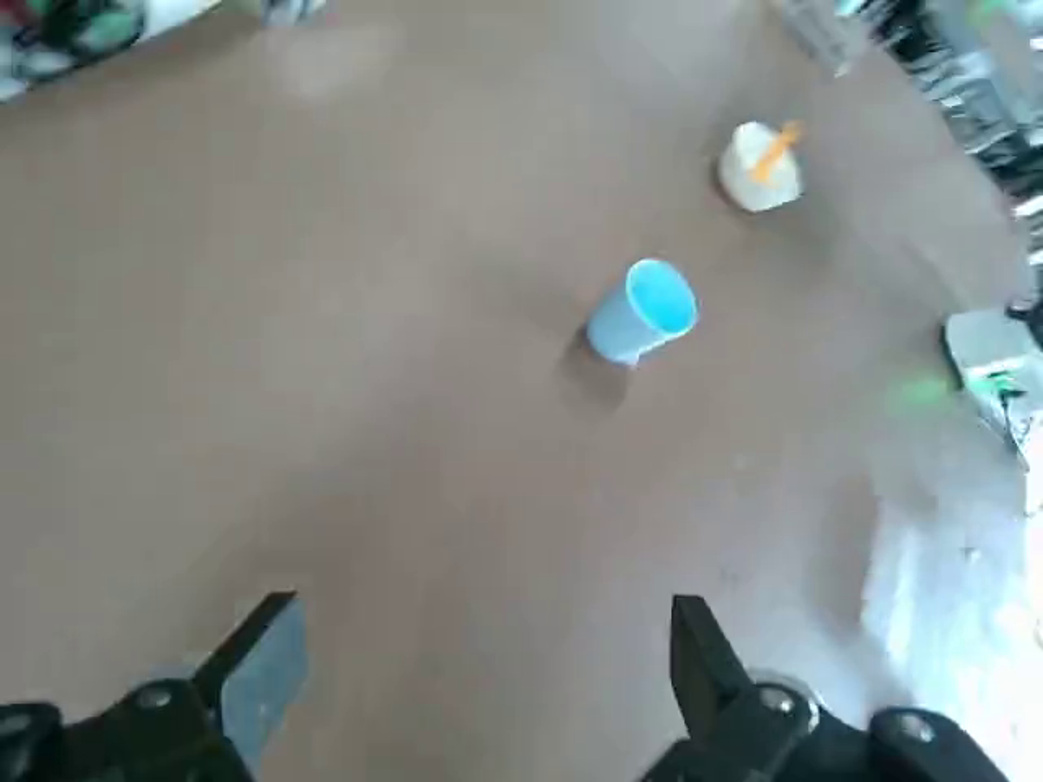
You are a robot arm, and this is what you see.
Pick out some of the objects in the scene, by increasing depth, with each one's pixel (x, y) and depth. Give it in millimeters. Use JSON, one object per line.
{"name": "blue plastic cup", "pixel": [654, 305], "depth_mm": 597}
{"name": "white cup", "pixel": [750, 140], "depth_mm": 832}

